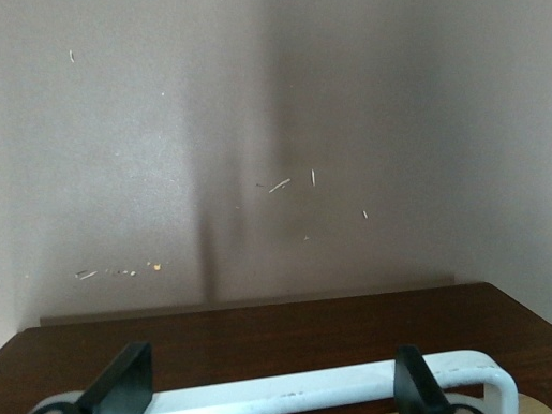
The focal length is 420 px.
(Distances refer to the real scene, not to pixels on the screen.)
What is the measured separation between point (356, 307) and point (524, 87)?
0.655 feet

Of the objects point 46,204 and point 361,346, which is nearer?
point 361,346

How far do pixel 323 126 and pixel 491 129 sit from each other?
12.5cm

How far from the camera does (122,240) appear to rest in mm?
281

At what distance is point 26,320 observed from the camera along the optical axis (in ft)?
0.939

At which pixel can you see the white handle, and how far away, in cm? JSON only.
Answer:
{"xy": [318, 393], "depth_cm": 14.7}

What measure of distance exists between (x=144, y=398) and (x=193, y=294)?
0.147 metres

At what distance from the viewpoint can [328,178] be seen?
28.6cm

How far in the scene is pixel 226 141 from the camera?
0.274 meters

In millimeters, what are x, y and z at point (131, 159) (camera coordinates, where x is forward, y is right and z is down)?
(270, -92, -31)

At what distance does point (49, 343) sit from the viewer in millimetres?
270

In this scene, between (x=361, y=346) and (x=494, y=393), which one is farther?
(x=361, y=346)

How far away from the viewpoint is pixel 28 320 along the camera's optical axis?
0.286 metres

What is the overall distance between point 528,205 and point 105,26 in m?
0.321

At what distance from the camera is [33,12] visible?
0.247m

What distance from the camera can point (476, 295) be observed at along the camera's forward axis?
30.0 centimetres

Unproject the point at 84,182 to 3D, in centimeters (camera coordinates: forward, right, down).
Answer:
(27.1, -12.2, -1.5)

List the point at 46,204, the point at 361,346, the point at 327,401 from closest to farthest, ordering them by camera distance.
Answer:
the point at 327,401
the point at 361,346
the point at 46,204
